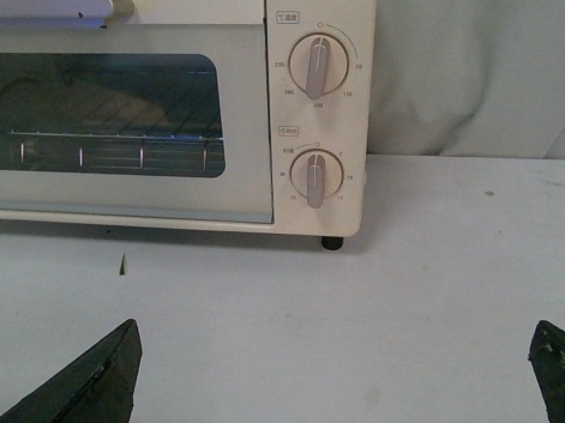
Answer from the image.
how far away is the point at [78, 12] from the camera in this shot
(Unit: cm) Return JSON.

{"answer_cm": 26.4}

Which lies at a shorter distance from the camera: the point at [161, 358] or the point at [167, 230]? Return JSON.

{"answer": "point at [161, 358]"}

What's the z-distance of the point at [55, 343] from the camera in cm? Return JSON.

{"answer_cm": 30.2}

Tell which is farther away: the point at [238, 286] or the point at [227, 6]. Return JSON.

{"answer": "point at [238, 286]"}

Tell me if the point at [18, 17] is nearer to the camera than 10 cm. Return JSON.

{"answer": false}

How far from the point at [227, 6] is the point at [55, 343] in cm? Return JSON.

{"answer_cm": 23.4}

